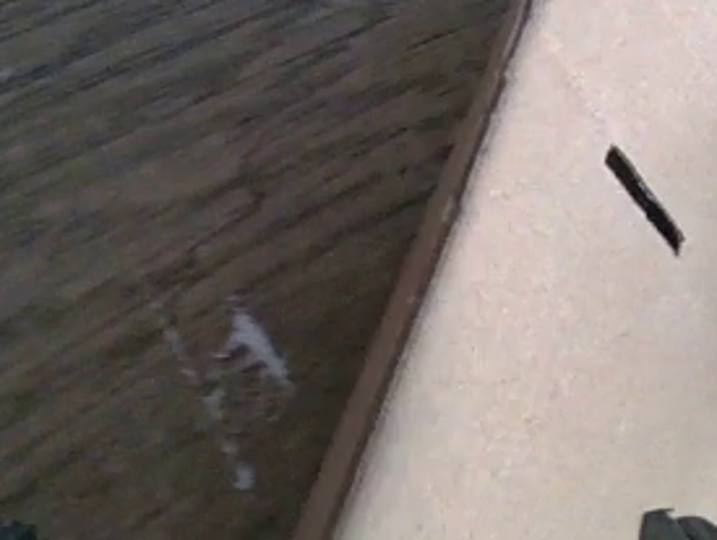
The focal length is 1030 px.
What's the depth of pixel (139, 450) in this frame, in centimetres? roughly 13.1 centimetres
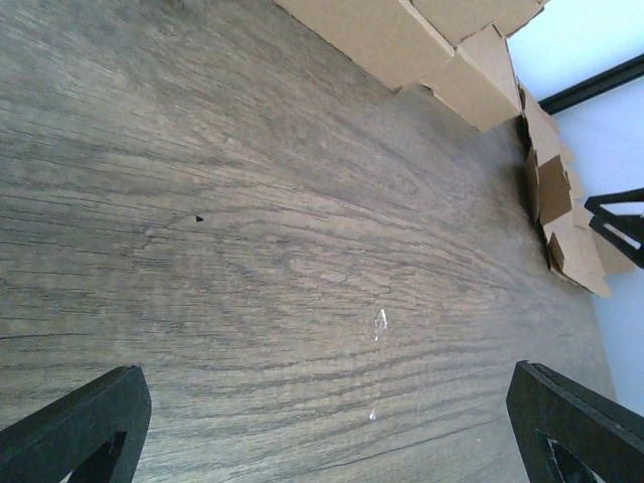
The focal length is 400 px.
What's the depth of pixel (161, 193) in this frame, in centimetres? roughly 17.8 centimetres
